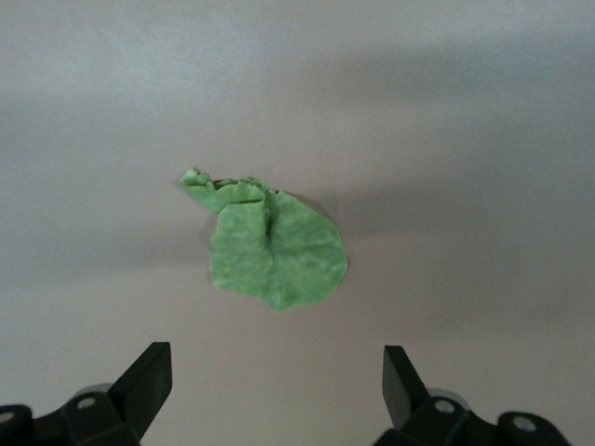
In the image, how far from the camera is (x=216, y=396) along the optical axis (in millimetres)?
366

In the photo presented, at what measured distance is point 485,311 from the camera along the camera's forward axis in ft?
1.074

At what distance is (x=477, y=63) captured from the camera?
0.807 feet

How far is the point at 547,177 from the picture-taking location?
0.278 metres

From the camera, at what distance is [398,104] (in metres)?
0.256

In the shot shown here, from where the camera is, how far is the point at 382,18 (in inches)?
9.25

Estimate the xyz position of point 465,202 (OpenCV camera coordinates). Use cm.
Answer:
(13.1, -2.0, 28.6)

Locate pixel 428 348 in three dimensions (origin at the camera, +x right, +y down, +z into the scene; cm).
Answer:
(12.2, 11.7, 34.4)

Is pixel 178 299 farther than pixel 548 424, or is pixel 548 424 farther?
pixel 178 299

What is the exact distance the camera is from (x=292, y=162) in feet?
0.894

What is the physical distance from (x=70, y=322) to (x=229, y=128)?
23.6 centimetres

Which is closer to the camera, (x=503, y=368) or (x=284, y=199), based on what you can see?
(x=284, y=199)

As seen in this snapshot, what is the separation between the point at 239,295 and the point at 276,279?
4.1 cm

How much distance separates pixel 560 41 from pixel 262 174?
22.4 centimetres

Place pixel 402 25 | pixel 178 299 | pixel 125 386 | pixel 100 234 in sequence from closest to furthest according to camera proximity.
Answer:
pixel 125 386 < pixel 402 25 < pixel 100 234 < pixel 178 299

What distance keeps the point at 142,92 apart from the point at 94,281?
169 millimetres

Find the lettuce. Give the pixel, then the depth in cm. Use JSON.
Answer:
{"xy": [274, 246], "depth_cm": 29.2}

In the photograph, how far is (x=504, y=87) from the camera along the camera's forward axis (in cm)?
25.2
